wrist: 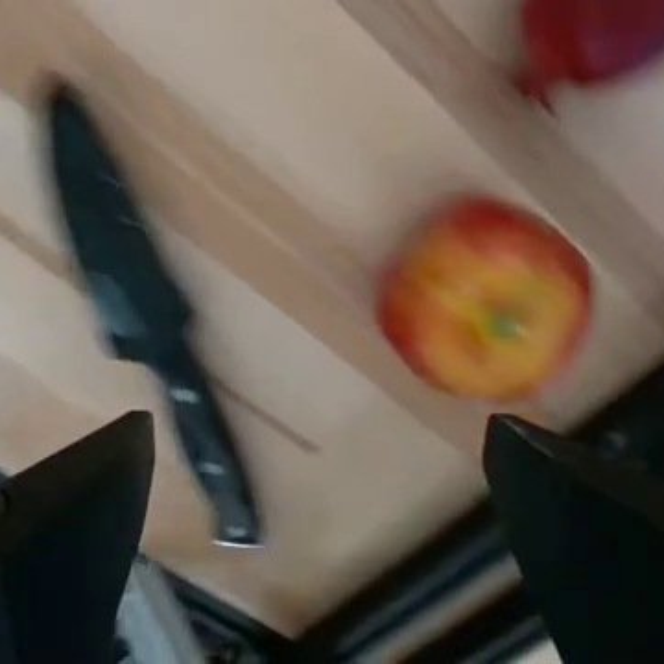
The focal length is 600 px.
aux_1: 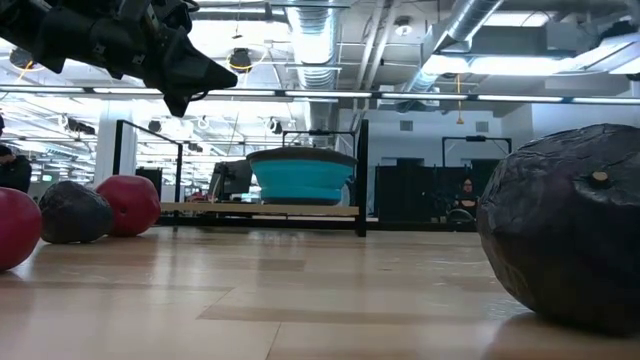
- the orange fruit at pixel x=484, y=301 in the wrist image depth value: 16.5 centimetres
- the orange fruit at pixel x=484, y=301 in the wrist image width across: 5.6 centimetres
